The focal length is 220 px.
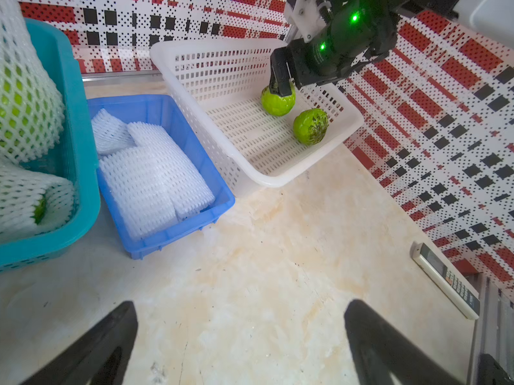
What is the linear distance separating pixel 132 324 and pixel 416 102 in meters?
0.651

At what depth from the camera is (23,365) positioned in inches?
6.65

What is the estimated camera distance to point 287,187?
1.372 ft

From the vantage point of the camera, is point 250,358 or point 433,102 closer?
point 250,358

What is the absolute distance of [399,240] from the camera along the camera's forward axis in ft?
1.576

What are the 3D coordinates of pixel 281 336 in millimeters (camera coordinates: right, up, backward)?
(30, -169, -276)

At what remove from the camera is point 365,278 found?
1.266 ft

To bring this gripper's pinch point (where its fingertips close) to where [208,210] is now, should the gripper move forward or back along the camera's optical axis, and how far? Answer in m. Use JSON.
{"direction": "forward", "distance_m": 0.157}

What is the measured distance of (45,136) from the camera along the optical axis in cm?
18.7

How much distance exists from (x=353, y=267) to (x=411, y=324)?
121mm

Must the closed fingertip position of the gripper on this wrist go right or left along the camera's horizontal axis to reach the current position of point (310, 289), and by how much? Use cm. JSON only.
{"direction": "right", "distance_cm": 8.4}

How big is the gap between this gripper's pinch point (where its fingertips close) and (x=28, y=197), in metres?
0.183

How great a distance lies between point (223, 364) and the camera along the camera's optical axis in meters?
0.234

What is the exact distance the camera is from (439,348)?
1.237ft

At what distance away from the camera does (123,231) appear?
0.655ft

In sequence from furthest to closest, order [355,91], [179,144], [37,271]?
[355,91] → [179,144] → [37,271]

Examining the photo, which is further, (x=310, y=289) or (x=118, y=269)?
(x=310, y=289)

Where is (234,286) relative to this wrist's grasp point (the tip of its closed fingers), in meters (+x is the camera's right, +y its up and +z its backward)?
(-0.023, -0.064, -0.185)

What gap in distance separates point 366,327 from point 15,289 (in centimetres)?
29.0

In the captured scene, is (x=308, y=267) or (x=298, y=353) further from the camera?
(x=308, y=267)

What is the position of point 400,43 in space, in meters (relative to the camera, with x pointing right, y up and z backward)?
(0.320, 0.314, -0.509)

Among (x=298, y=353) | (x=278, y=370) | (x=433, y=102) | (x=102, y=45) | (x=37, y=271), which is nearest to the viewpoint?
(x=37, y=271)

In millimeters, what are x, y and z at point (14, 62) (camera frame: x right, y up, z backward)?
(-192, 96, -156)

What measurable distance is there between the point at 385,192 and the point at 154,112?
53.6cm

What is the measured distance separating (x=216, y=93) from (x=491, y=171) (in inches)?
23.03

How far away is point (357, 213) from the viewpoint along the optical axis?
468 millimetres

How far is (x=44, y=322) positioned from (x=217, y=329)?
166mm
